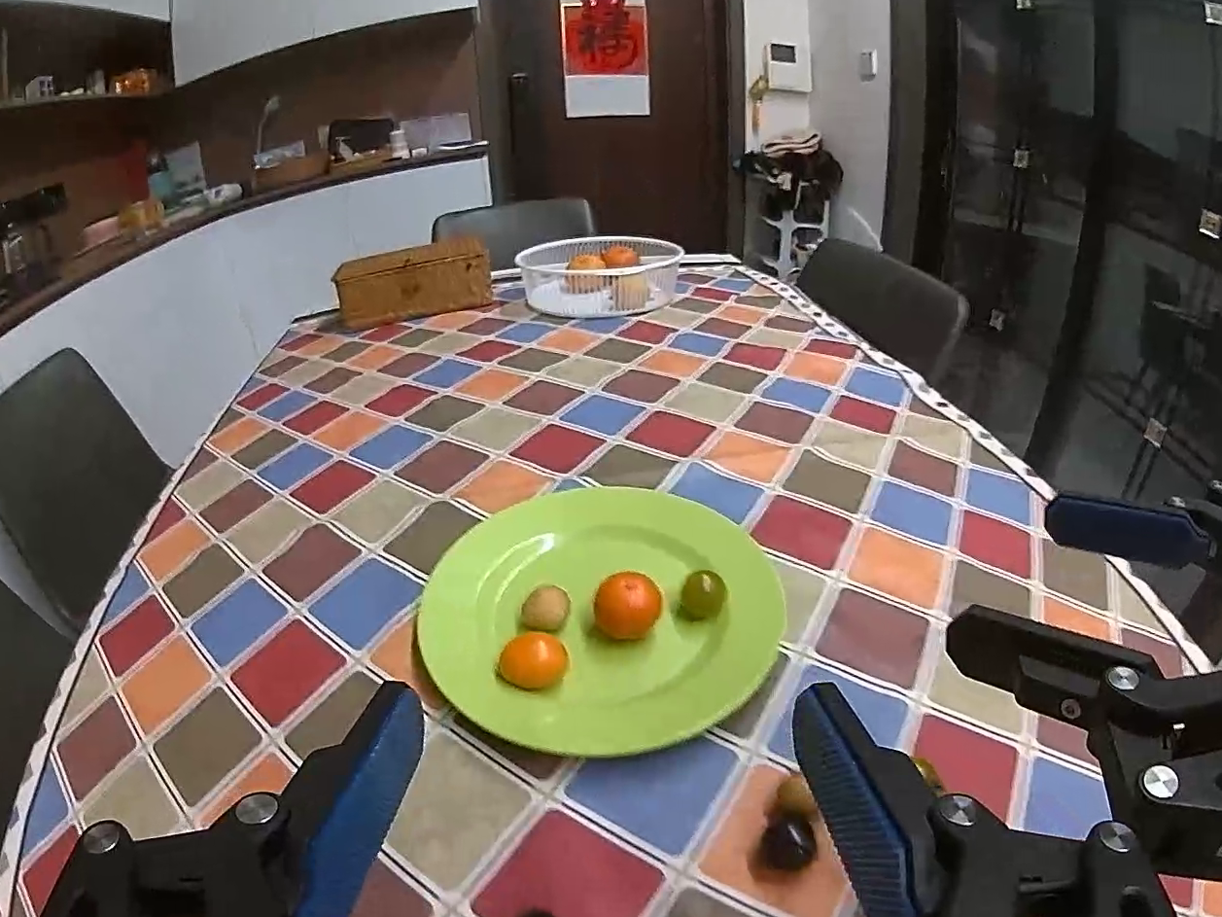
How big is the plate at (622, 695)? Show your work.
Actual span ~ 21.8 cm
Edges: (418, 621), (785, 621)
Span in pixels = 785 - 418 = 367 px
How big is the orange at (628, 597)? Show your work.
Actual span ~ 3.9 cm
Edges: (624, 640), (631, 572)
Span in pixels = sqrt((631 - 624)**2 + (640 - 572)**2) = 68 px
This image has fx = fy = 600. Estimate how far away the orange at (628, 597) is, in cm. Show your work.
Distance from the camera = focal length * actual span / span in pixels = 600 * 3.9 / 68 = 34.4 cm
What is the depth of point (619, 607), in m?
0.334
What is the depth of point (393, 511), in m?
0.472
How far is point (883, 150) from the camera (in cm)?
152.1
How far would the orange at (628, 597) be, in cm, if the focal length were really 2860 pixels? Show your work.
Distance from the camera = focal length * actual span / span in pixels = 2860 * 3.9 / 68 = 164.0 cm
